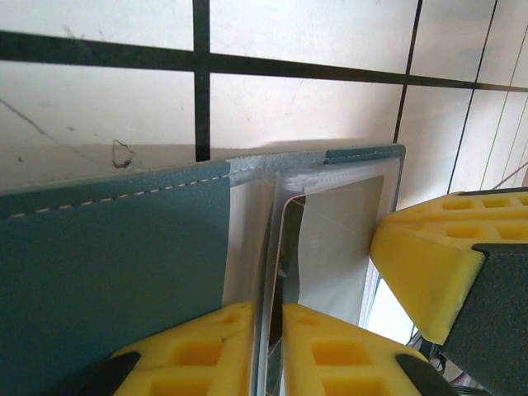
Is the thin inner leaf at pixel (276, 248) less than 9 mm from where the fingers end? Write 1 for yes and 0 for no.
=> 0
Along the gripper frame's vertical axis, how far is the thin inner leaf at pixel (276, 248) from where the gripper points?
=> up 21 mm
